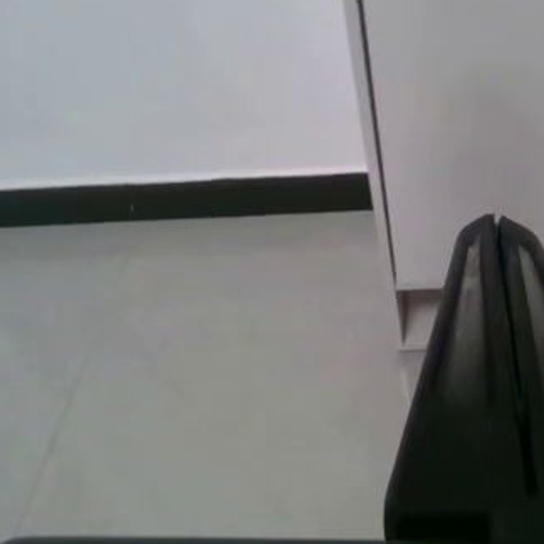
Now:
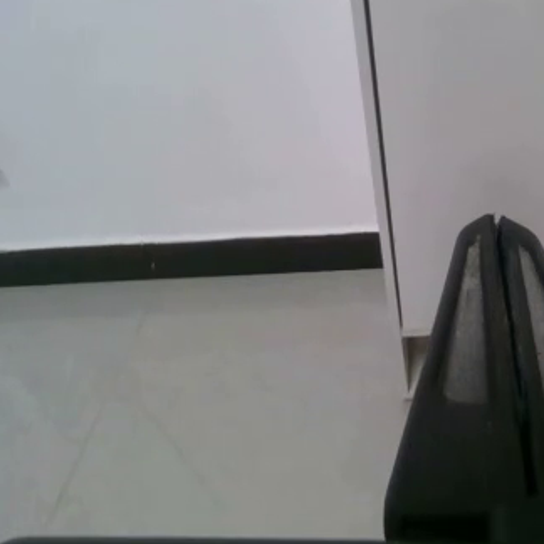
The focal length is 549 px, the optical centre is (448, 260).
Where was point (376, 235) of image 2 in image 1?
[367, 183]
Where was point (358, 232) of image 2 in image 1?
[347, 173]
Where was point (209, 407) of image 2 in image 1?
[196, 357]
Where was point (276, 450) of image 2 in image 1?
[267, 402]
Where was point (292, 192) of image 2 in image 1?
[277, 130]
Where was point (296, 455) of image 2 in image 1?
[288, 407]
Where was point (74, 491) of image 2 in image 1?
[62, 443]
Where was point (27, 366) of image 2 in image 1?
[5, 314]
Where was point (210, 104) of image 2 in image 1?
[181, 32]
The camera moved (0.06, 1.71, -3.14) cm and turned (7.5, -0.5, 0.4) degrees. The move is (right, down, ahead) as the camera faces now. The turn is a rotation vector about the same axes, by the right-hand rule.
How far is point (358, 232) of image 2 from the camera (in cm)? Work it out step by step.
Match in image 1: (347, 173)
Lens distortion: small
With the camera's turn undone = (347, 173) rotated by (-7.5, 0.5, -0.4) degrees = (353, 246)
Parallax in y = 246 - 232 = 14 px
Pixels from centre = 246 - 260 = -14 px
Depth = (focal length · move down - pixels from centre · move ahead) / parallax = (549 · 1.71 - (-14) · (-3.14)) / 14 = (938.79 - 43.96) / 14 = 894.83 / 14 = 63.9 cm
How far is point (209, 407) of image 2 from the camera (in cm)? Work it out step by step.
Match in image 1: (196, 357)
Lens distortion: small
With the camera's turn undone = (196, 357) rotated by (-7.5, 0.5, -0.4) degrees = (195, 435)
Parallax in y = 435 - 407 = 28 px
Pixels from centre = 435 - 260 = 175 px
Depth = (focal length · move down - pixels from centre · move ahead) / parallax = (549 · 1.71 - 175 · (-3.14)) / 28 = (938.79 - (-549.5)) / 28 = 1488.29 / 28 = 53.2 cm
